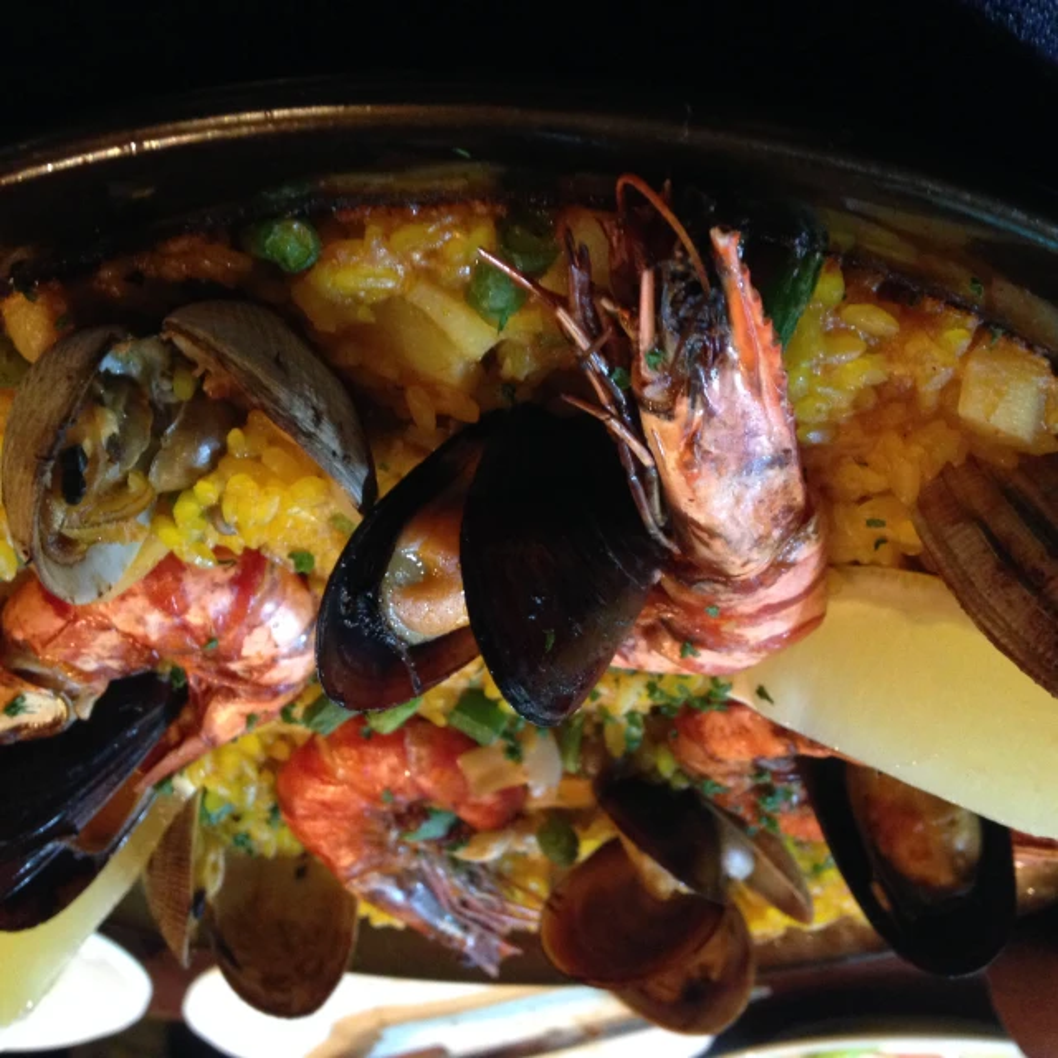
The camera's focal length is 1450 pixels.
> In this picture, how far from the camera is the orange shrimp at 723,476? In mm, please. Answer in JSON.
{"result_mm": 268}
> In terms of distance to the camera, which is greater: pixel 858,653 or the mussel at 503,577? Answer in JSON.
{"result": "pixel 858,653"}
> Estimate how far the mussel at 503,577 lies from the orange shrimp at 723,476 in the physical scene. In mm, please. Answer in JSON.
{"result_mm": 45}
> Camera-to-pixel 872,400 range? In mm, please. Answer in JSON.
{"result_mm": 284}
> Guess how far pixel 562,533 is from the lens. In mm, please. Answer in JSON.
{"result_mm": 271}
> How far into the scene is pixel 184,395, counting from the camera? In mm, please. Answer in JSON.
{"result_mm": 284}
